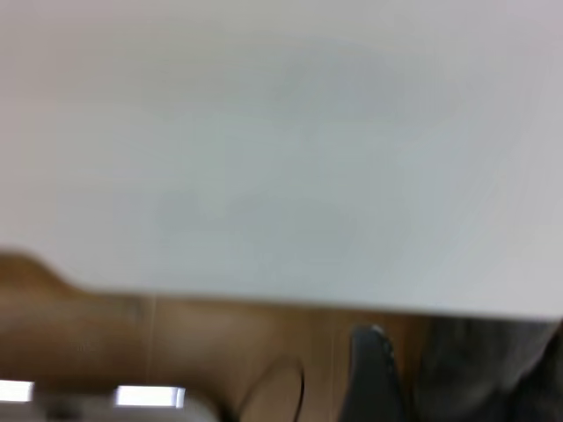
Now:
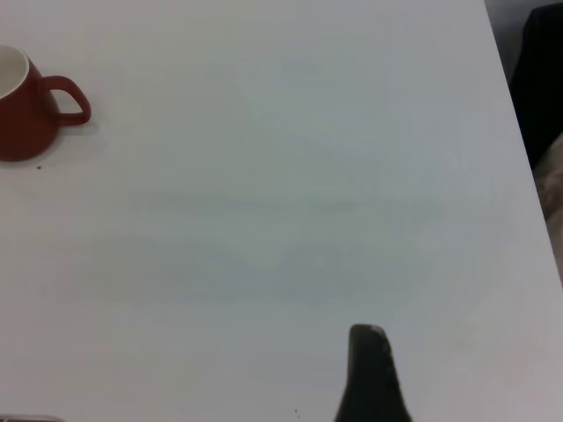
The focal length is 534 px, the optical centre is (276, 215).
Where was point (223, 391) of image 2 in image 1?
[198, 239]
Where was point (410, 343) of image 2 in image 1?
[400, 198]
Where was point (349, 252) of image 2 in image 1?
[346, 92]
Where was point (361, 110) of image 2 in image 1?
out of view
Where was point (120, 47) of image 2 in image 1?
out of view
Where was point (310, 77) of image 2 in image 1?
out of view
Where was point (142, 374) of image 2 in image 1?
[109, 217]
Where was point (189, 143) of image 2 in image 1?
out of view
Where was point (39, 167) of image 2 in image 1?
out of view
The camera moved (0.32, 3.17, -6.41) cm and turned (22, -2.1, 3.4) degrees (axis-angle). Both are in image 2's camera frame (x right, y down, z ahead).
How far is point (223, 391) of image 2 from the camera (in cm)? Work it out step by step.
Same point in image 1: (198, 239)
Lens distortion: small
Without the rotation = (198, 239) rotated by (-22, 2.1, -3.4) degrees = (220, 463)
Disparity in y = 463 − 391 = 72 px
Pixels from centre = 463 − 215 = 248 px
Depth = (focal length × move down − pixels from centre × move ahead) ÷ disparity = (534 × 3.17 − 248 × (-6.41)) ÷ 72 = (1692.78 − (-1589.68)) ÷ 72 = 3282.46 ÷ 72 = 45.6 cm
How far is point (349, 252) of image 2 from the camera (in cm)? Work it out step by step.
Same point in image 1: (346, 92)
Lens distortion: small
Without the rotation = (346, 92) rotated by (-22, 2.1, -3.4) degrees = (364, 295)
Disparity in y = 295 − 252 = 43 px
Pixels from centre = 295 − 215 = 80 px
Depth = (focal length × move down − pixels from centre × move ahead) ÷ disparity = (534 × 3.17 − 80 × (-6.41)) ÷ 43 = (1692.78 − (-512.8)) ÷ 43 = 2205.58 ÷ 43 = 51.3 cm
